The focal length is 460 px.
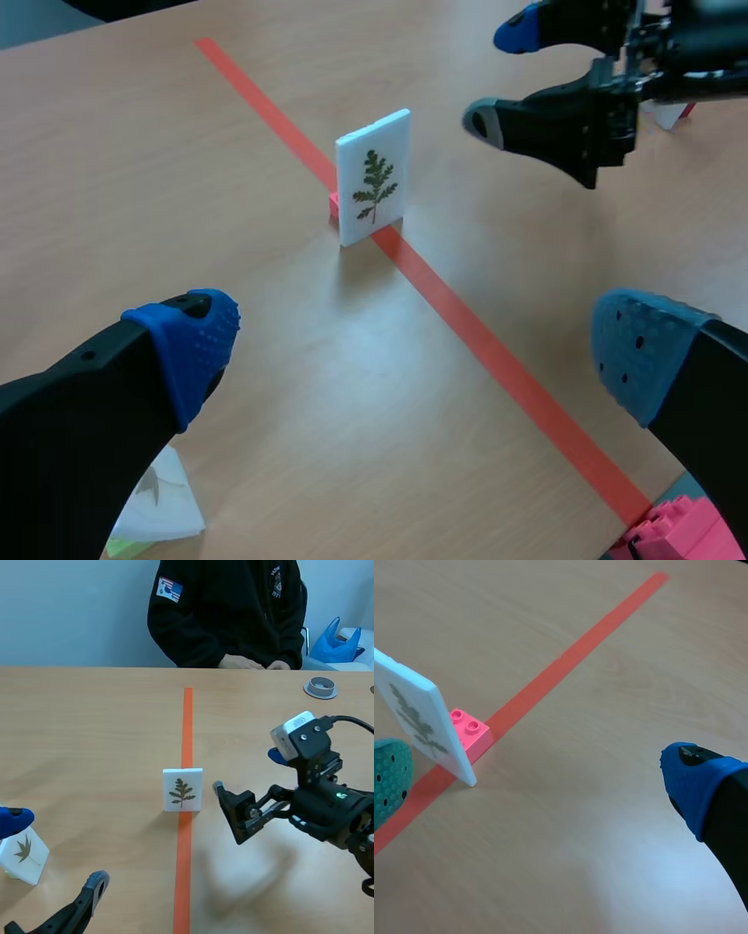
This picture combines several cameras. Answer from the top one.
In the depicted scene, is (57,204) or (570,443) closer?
(570,443)

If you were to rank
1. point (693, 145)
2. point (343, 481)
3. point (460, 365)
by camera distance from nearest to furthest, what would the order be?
point (343, 481), point (460, 365), point (693, 145)

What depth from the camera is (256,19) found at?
0.518 meters

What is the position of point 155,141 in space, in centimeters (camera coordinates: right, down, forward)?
(-19.4, -12.9, 39.8)

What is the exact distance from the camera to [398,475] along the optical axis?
24.9 centimetres

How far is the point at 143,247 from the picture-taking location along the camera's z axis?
1.095 feet

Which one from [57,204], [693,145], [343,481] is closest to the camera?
[343,481]

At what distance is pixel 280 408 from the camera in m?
0.268

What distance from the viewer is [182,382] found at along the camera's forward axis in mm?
89

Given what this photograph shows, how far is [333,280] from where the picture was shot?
0.318 meters

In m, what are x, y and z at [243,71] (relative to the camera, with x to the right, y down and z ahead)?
(-0.135, -0.220, 0.460)

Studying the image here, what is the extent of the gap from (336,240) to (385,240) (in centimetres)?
3.6

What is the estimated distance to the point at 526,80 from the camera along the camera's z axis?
17.70 inches

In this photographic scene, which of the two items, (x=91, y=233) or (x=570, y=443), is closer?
(x=570, y=443)

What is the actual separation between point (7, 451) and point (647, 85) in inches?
10.69

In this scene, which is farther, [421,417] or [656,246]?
[656,246]

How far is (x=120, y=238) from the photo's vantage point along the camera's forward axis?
1.111 feet

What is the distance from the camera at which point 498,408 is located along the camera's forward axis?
0.269 meters

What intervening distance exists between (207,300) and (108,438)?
0.032m

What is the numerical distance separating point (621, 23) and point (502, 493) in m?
0.264

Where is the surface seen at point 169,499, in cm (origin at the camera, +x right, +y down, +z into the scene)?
(-10.3, 10.4, 22.4)

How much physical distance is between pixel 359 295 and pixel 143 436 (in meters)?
0.233

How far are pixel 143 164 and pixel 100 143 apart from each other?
0.052 metres
